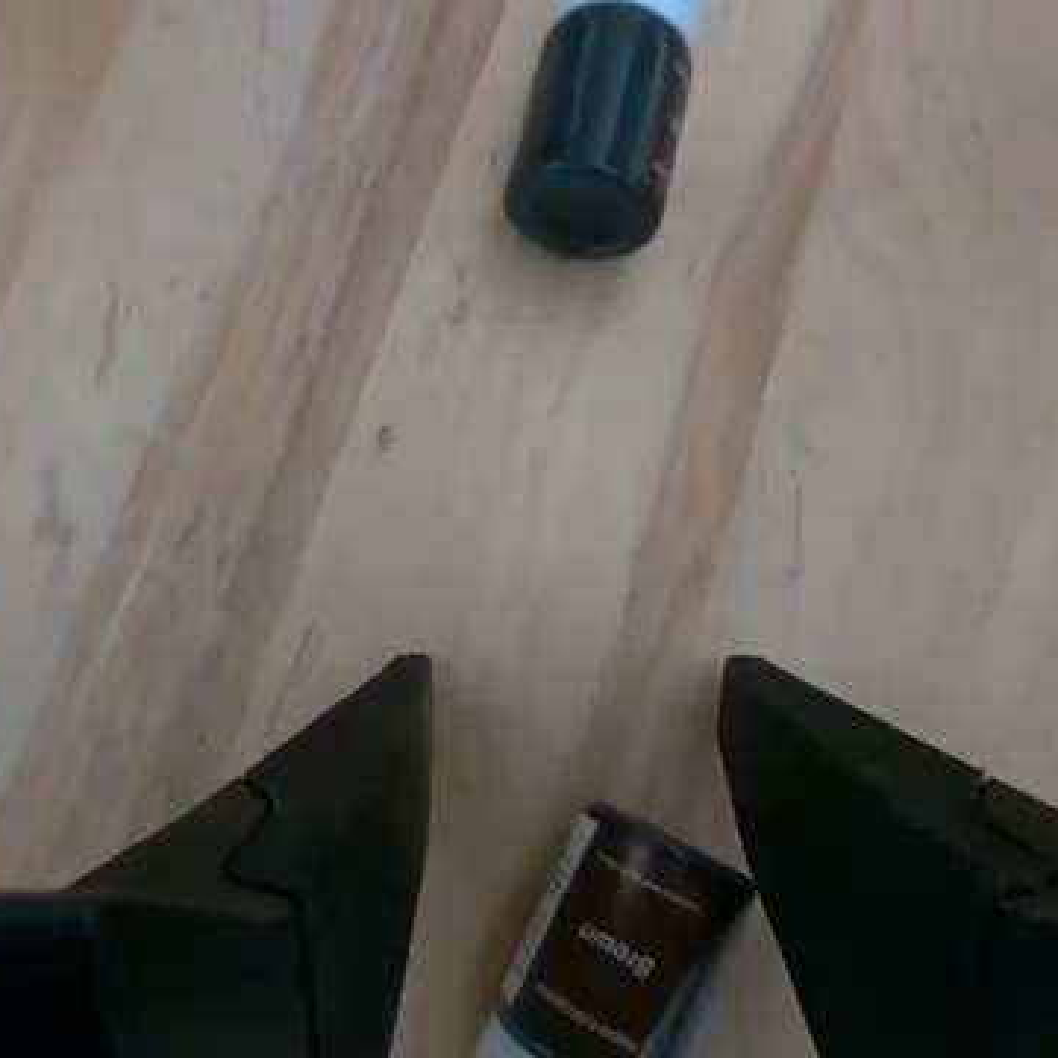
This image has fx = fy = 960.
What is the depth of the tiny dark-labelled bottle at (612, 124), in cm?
10.0
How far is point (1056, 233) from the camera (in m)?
0.109
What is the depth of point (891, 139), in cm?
11.0
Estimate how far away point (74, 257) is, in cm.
10.3
